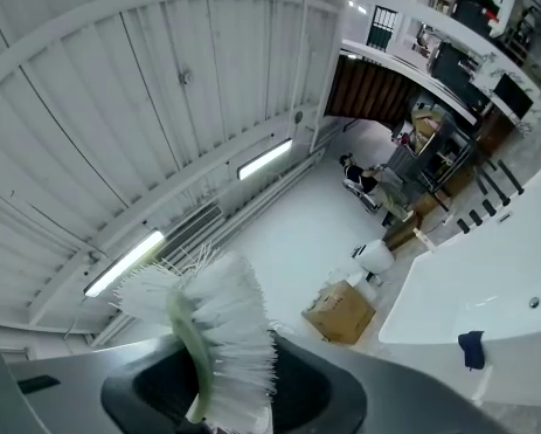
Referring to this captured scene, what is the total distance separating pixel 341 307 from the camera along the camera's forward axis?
2.000 metres

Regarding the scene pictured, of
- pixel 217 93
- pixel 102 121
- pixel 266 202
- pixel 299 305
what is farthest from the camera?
pixel 266 202

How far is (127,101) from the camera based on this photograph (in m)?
0.975

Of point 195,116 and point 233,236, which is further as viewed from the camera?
point 233,236

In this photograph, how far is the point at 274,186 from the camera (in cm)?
339.4

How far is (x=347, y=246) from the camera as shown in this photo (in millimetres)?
3373

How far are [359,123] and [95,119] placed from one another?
6.008 m

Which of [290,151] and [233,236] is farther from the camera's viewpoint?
[290,151]

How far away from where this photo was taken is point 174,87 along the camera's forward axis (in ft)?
4.022

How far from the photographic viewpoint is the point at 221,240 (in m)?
2.860

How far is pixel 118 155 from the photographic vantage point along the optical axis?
1143 millimetres

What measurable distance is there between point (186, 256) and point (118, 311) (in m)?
1.673

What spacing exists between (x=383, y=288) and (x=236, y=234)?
2.587 m

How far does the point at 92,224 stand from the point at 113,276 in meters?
0.627

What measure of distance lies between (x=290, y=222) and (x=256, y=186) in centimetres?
96.2

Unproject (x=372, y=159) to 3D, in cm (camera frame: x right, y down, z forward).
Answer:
(263.4, -150.6, 438.8)

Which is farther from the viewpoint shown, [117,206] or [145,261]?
[145,261]

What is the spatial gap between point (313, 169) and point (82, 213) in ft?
14.214

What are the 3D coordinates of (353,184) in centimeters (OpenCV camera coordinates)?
(158.3, -64.0, 334.4)

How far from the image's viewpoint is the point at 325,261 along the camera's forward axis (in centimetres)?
313.6

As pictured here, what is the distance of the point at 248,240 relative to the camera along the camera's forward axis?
10.156 ft

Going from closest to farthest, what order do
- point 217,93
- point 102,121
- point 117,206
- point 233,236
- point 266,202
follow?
point 102,121 → point 117,206 → point 217,93 → point 233,236 → point 266,202

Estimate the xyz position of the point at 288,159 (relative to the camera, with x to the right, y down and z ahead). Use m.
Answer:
(0.369, -1.161, 3.611)
